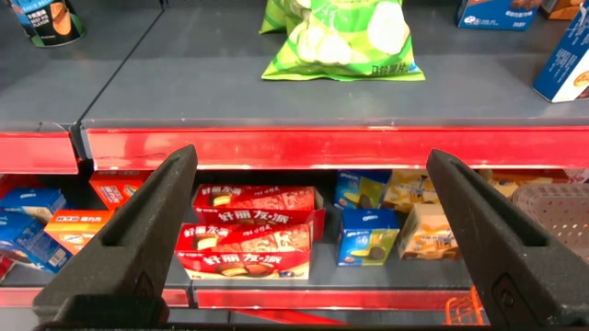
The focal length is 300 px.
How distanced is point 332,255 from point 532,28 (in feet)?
1.652

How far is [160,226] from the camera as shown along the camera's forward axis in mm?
86

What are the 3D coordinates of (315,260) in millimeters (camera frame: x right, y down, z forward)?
(41, 188, 591)

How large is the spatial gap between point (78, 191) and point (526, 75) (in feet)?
2.594

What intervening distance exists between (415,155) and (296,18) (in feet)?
0.633

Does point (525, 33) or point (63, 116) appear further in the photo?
point (525, 33)

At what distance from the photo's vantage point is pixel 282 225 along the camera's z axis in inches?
20.46

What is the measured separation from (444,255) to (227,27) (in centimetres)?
57.1

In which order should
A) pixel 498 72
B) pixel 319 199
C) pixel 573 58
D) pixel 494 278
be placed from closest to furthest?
pixel 494 278 < pixel 573 58 < pixel 498 72 < pixel 319 199

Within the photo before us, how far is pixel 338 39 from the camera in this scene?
0.972ft

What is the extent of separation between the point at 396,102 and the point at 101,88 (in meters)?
0.313

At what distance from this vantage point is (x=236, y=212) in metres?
0.520

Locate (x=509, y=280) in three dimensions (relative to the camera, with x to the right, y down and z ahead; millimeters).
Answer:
(55, 30, 77)

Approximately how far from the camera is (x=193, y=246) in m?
0.507

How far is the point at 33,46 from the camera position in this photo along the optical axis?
0.386m

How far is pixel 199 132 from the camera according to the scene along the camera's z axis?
0.922 feet

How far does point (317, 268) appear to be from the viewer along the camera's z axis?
581mm

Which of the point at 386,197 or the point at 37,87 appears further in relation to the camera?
the point at 386,197

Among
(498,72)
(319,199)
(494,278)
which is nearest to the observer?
(494,278)

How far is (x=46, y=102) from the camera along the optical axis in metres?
0.304

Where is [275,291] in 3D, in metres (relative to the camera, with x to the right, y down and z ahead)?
(-0.035, 0.236, 0.562)

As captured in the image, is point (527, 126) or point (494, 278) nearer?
point (494, 278)

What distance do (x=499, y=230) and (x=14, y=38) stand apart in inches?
22.19
